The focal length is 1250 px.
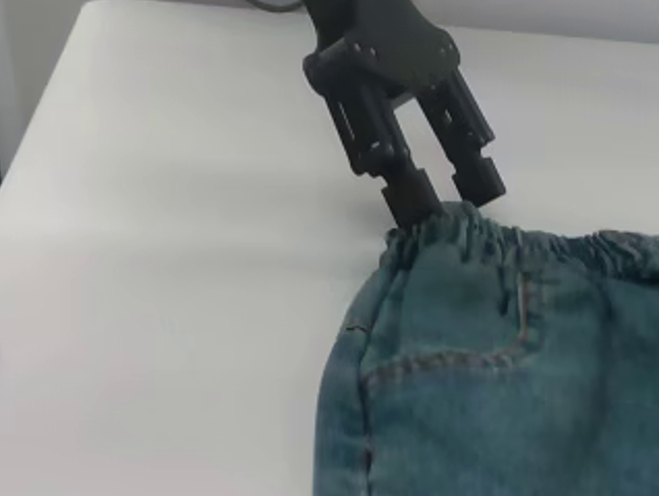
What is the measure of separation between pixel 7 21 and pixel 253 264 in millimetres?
1076

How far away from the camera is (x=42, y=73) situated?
150.7 centimetres

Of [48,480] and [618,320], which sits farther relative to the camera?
[618,320]

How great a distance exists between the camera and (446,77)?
1.709 feet

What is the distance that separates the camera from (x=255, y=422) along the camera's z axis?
40.4cm

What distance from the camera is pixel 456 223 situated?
1.729ft

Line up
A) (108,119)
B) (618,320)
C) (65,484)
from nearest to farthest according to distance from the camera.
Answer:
(65,484), (618,320), (108,119)

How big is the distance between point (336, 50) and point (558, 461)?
0.178 metres

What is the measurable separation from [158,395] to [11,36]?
116.0cm

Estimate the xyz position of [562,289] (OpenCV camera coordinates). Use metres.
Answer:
(0.093, 0.017, 0.498)

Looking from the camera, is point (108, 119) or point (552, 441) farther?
point (108, 119)

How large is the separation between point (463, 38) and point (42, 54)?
82.7 cm

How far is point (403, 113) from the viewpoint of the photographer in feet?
2.171

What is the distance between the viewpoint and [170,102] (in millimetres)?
646

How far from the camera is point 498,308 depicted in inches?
18.88

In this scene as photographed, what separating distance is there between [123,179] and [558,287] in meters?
0.198

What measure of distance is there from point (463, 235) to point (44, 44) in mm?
1072

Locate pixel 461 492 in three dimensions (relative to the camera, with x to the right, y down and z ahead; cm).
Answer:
(4.0, 7.4, 38.0)

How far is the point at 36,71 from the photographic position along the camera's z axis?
4.953ft

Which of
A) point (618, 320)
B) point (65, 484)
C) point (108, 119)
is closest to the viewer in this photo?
point (65, 484)

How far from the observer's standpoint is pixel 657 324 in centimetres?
48.0

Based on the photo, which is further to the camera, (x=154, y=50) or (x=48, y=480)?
(x=154, y=50)

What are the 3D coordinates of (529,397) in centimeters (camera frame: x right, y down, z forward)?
(6.8, 5.1, 42.8)
